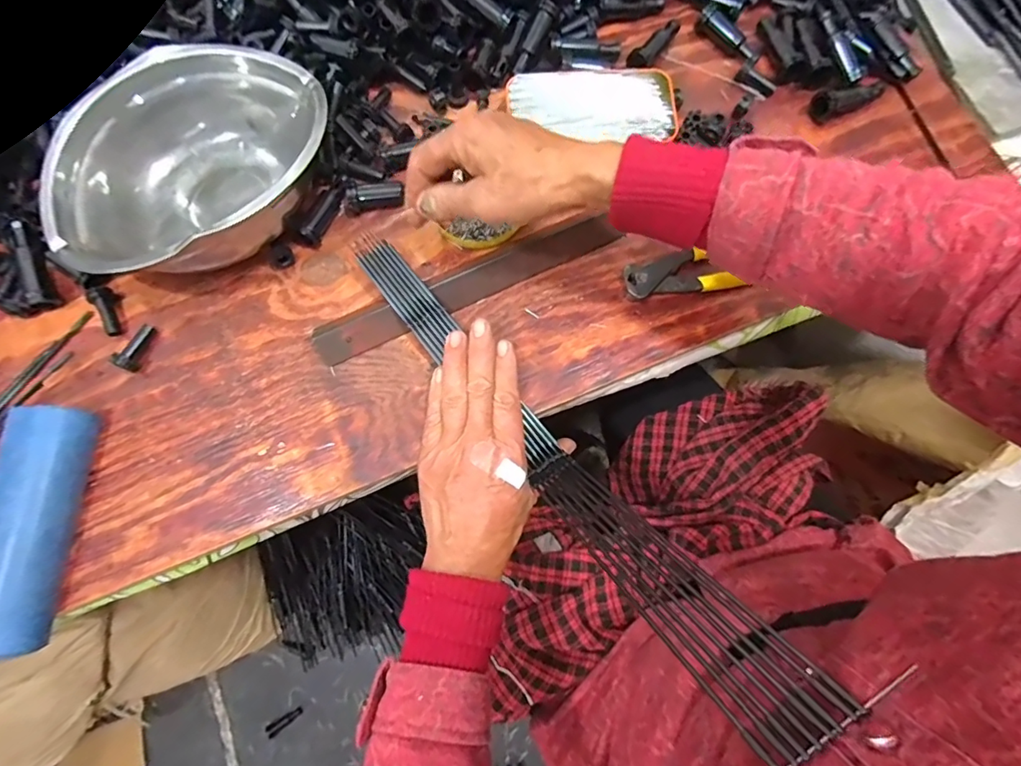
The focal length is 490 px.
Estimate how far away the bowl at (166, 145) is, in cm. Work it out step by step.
Edge pixels: (45, 154), (316, 154)
True span ≈ 21.7 cm
Span in pixels = 316 − 45 = 271 px
Depth = focal length × true span ÷ span in pixels = 490 × 21.7 ÷ 271 = 39.2 cm
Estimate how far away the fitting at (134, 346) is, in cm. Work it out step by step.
Edge pixels: (146, 324), (125, 371)
True span ≈ 4.0 cm
Span in pixels = √((146 − 125)² + (371 − 324)²) = 51 px
Depth = focal length × true span ÷ span in pixels = 490 × 4.0 ÷ 51 = 38.4 cm
